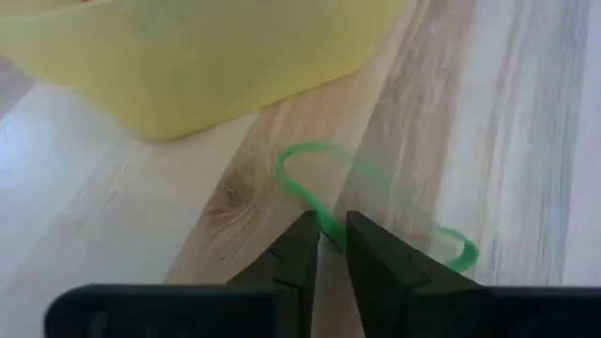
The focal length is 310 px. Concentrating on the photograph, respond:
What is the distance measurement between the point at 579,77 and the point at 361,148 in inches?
3.89

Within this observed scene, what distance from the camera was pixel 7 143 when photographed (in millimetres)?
101

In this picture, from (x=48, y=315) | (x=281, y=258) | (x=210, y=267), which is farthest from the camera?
(x=210, y=267)

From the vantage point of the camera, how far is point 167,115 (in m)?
0.093

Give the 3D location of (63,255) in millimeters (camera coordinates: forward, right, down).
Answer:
(92, -72, 26)

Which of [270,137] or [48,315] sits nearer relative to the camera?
[48,315]

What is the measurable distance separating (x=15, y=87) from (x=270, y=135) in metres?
0.094

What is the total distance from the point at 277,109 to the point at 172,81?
0.036m

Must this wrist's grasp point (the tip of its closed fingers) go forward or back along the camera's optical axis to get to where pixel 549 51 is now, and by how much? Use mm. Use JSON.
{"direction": "forward", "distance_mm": 18}

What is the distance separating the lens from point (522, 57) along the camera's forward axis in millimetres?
126

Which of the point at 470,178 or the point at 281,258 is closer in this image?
the point at 281,258

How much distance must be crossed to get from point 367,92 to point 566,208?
0.080 meters

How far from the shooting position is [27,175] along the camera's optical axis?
9.8cm

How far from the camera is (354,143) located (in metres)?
0.106

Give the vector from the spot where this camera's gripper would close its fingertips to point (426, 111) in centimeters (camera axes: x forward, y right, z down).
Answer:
(0.4, 3.6, -4.1)

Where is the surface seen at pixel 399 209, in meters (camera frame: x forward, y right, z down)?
(0.100, 0.032, 0.013)

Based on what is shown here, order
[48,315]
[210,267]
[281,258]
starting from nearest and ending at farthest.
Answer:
[48,315] < [281,258] < [210,267]

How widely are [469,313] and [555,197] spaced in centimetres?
9.3

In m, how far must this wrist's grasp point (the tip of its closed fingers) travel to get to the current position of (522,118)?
0.083

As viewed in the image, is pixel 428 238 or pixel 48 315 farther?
pixel 428 238

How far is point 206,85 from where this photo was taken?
9.1 centimetres

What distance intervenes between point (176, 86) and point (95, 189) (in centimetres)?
4.5

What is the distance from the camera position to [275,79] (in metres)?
0.100

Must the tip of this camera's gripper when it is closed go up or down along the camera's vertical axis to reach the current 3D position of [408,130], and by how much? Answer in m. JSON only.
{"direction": "up", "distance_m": 0.033}

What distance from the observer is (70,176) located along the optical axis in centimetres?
9.9

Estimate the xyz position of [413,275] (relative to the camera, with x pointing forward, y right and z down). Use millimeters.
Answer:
(63, 23, 22)

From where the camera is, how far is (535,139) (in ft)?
0.371
